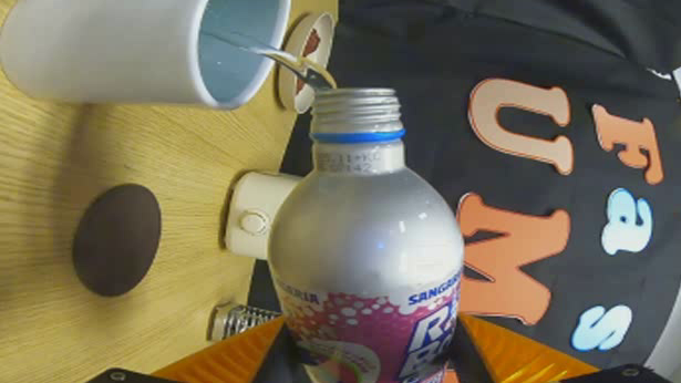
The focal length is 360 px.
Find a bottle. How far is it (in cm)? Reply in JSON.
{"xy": [367, 239], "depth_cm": 9.6}
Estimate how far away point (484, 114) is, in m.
0.81
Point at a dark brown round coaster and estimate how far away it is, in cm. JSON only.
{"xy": [120, 225], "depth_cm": 22.0}
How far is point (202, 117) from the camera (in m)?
0.31
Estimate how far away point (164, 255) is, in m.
0.29
